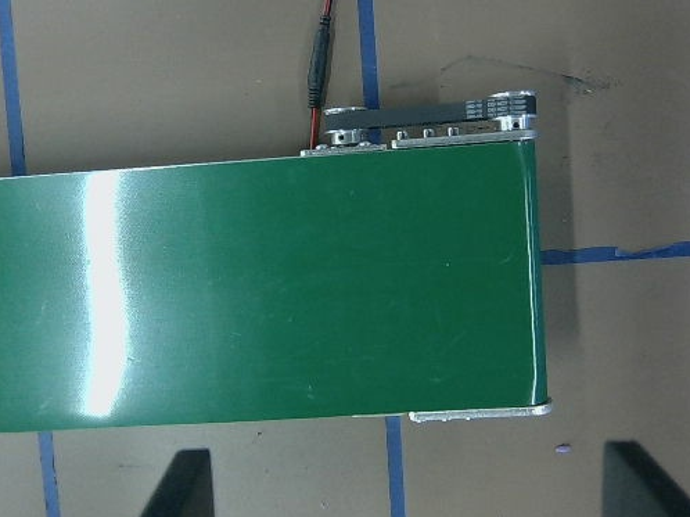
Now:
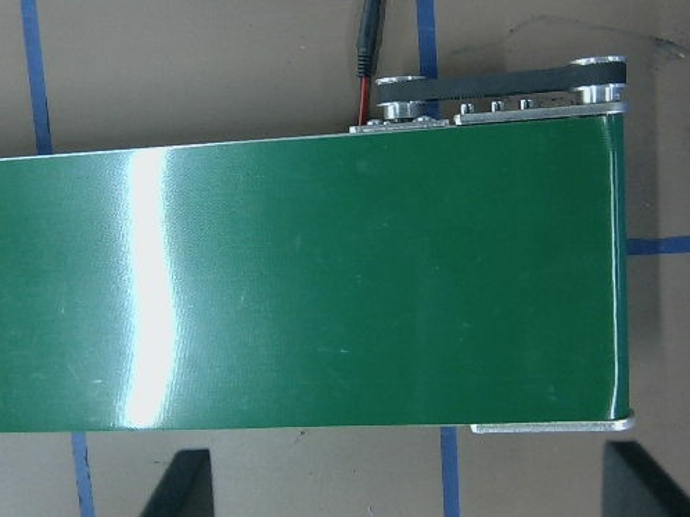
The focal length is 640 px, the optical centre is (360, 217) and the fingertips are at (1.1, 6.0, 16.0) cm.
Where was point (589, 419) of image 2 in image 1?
[513, 405]
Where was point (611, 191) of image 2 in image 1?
[526, 207]
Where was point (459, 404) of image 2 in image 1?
[399, 394]
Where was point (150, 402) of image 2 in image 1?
[108, 401]
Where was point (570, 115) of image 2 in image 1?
[489, 141]
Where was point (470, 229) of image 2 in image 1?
[405, 239]
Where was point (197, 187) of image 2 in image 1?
[156, 205]
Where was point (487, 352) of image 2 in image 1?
[423, 347]
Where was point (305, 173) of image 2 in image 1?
[258, 192]
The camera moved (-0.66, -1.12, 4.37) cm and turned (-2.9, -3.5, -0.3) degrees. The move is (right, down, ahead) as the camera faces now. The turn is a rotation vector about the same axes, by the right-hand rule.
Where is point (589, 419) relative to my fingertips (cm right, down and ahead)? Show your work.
In image 1: (513, 405)
Lens distortion: small
Without the rotation = (513, 405) rotated by (2.9, 3.5, 0.3) degrees = (552, 374)
Disparity in y = 374 - 419 = -45 px
Pixels from centre = 374 - 217 = 157 px
Depth = (focal length * move down - pixels from centre * move ahead) / disparity = (640 * (-1.12) - 157 * 4.37) / (-45) = (-716.8 - 686.09) / (-45) = -1402.89 / (-45) = 31.2 cm
Right of the camera = (x - centre x) * depth / focal length = (589 - 360) * 31.2 / 640 = 11.2 cm
Down from the camera = (y - centre y) * depth / focal length = (419 - 217) * 31.2 / 640 = 9.8 cm
From the fingertips = (right, down, depth) - fingertips = (11.2, 9.8, 31.2) - (1.1, 6.0, 16.0) = (10.1, 3.8, 15.2) cm
Would the fingertips close on that exact spot? no
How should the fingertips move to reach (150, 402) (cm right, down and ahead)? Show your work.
In image 1: (108, 401)
Lens distortion: small
Without the rotation = (108, 401) rotated by (2.9, 3.5, 0.3) degrees = (154, 362)
Disparity in y = 362 - 402 = -40 px
Pixels from centre = 362 - 217 = 145 px
Depth = (focal length * move down - pixels from centre * move ahead) / disparity = (640 * (-1.12) - 145 * 4.37) / (-40) = (-716.8 - 633.65) / (-40) = -1350.45 / (-40) = 33.8 cm
Right of the camera = (x - centre x) * depth / focal length = (150 - 360) * 33.8 / 640 = -11.1 cm
Down from the camera = (y - centre y) * depth / focal length = (402 - 217) * 33.8 / 640 = 9.8 cm
From the fingertips = (right, down, depth) - fingertips = (-11.1, 9.8, 33.8) - (1.1, 6.0, 16.0) = (-12.2, 3.8, 17.8) cm
Would the fingertips close on that exact spot? no
